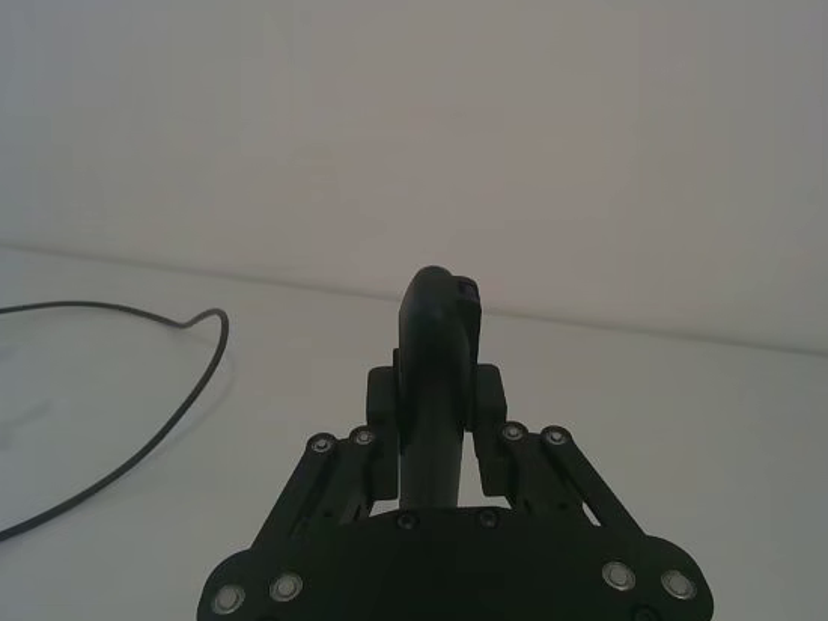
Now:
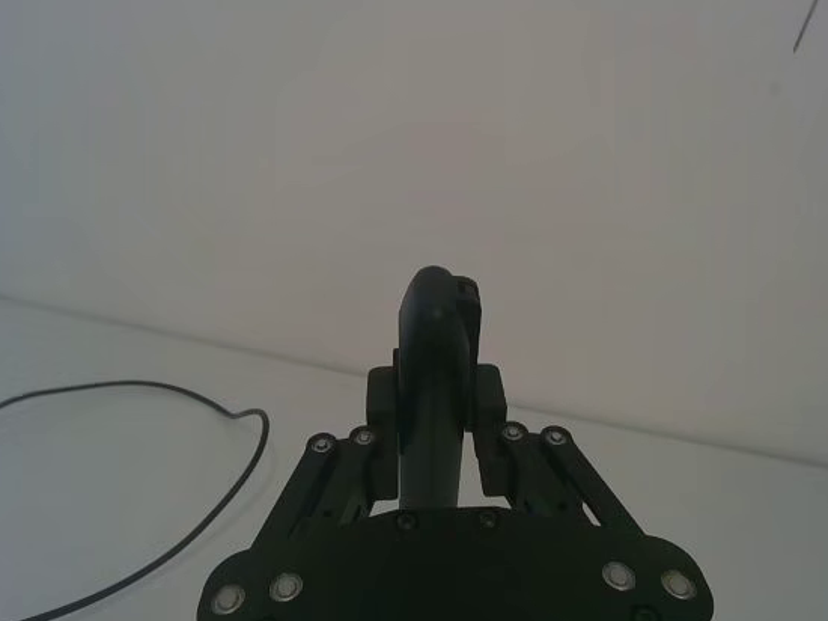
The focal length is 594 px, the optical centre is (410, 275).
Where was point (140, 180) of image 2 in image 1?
[56, 77]
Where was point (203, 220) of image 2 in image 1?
[135, 122]
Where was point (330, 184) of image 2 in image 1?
[279, 69]
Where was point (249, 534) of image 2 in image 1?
[217, 440]
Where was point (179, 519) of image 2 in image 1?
[135, 431]
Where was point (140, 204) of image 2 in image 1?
[59, 107]
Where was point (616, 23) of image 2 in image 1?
out of view
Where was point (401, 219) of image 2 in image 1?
[360, 105]
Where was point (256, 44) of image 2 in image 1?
out of view
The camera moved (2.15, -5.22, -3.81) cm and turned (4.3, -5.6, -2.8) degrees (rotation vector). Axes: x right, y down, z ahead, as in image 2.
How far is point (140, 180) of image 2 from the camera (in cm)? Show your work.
Same point in image 1: (56, 77)
Lens distortion: small
With the camera's turn undone = (56, 77) rotated by (-4.3, 5.6, 2.8) degrees = (145, 119)
Parallax in y = 119 − 180 = -61 px
Pixels from centre = 119 − 275 = -156 px
Depth = (focal length × move down − pixels from centre × move ahead) ÷ parallax = (594 × (-5.22) − (-156) × (-3.81)) ÷ (-61) = (-3100.68 − 594.36) ÷ (-61) = -3695.04 ÷ (-61) = 60.6 cm
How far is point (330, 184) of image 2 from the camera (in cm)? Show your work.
Same point in image 1: (279, 69)
Lens distortion: small
With the camera's turn undone = (279, 69) rotated by (-4.3, 5.6, 2.8) degrees = (350, 116)
Parallax in y = 116 − 184 = -68 px
Pixels from centre = 116 − 275 = -159 px
Depth = (focal length × move down − pixels from centre × move ahead) ÷ parallax = (594 × (-5.22) − (-159) × (-3.81)) ÷ (-68) = (-3100.68 − 605.79) ÷ (-68) = -3706.47 ÷ (-68) = 54.5 cm
